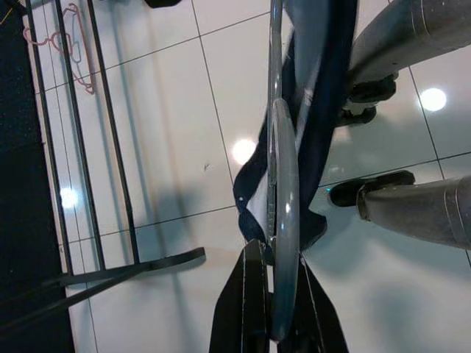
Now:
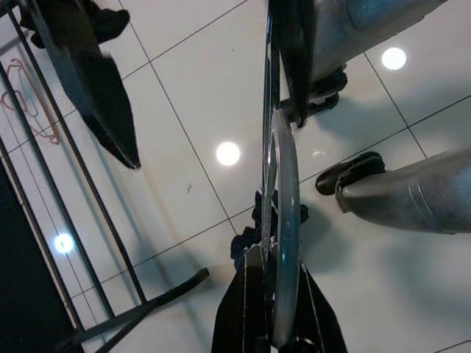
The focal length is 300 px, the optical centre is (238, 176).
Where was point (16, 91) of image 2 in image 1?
[67, 34]
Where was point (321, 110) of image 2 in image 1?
[356, 123]
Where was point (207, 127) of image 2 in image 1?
[239, 112]
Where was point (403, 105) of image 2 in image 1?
[439, 136]
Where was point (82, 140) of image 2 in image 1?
[116, 96]
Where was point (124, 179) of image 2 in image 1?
[145, 141]
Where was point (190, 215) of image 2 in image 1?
[201, 192]
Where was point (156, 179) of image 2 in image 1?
[177, 149]
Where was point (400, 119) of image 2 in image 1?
[432, 150]
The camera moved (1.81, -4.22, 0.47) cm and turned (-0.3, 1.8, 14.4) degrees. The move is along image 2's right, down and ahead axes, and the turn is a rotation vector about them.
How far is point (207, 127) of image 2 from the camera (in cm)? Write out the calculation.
In image 1: (239, 112)
Lens distortion: small
Without the rotation = (239, 112) rotated by (0.3, -1.8, -14.4) degrees = (213, 113)
Shift in y = 113 - 127 = -14 px
Pixels from centre = 113 - 176 = -63 px
Depth = (focal length * move down - pixels from centre * move ahead) / shift = (300 * (-4.22) - (-63) * 0.47) / (-14) = (-1266 - (-29.61)) / (-14) = -1236.39 / (-14) = 88.3 cm
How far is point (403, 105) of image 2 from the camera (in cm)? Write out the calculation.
In image 1: (439, 136)
Lens distortion: small
Without the rotation = (439, 136) rotated by (0.3, -1.8, -14.4) degrees = (410, 89)
Shift in y = 89 - 105 = -16 px
Pixels from centre = 89 - 176 = -87 px
Depth = (focal length * move down - pixels from centre * move ahead) / shift = (300 * (-4.22) - (-87) * 0.47) / (-16) = (-1266 - (-40.89)) / (-16) = -1225.11 / (-16) = 76.6 cm
